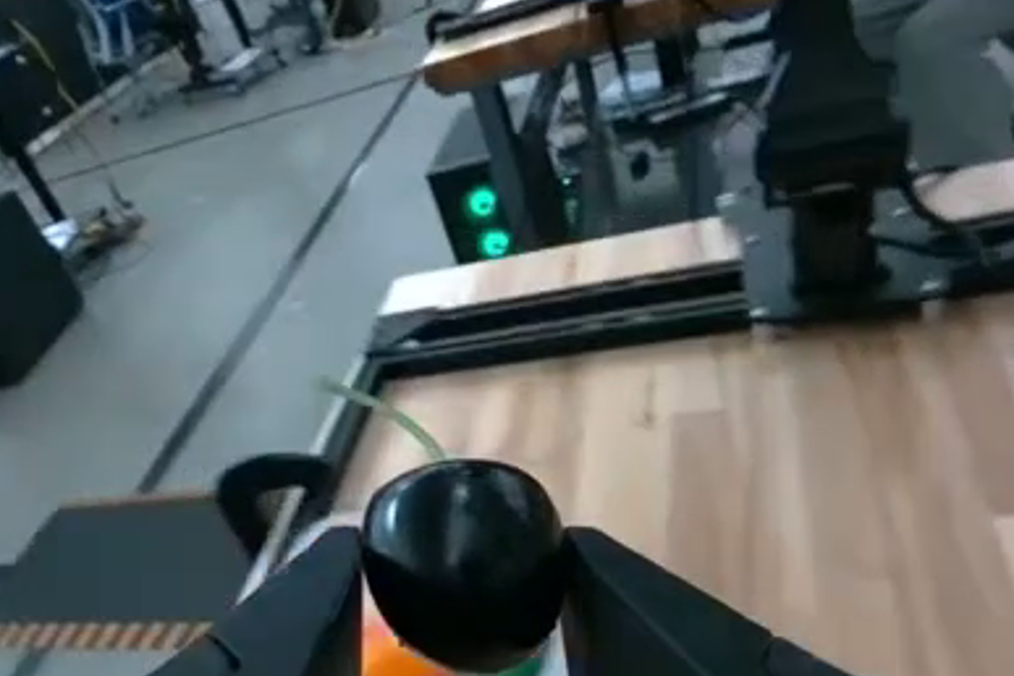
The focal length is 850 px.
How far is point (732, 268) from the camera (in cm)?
66.9
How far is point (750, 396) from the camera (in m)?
0.575
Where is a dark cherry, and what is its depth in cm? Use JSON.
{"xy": [465, 575], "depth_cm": 9.3}
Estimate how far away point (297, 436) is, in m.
2.381
